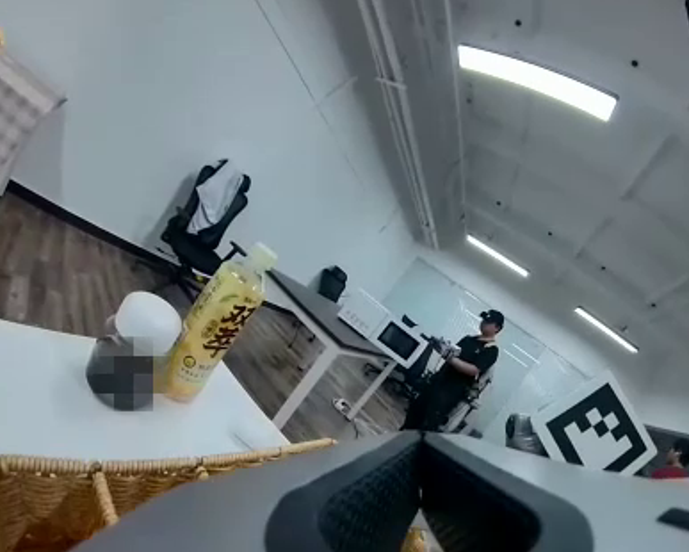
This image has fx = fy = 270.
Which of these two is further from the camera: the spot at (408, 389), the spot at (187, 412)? the spot at (408, 389)
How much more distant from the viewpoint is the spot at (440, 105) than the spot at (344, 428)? 1.03 m
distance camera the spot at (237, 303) 0.29 m
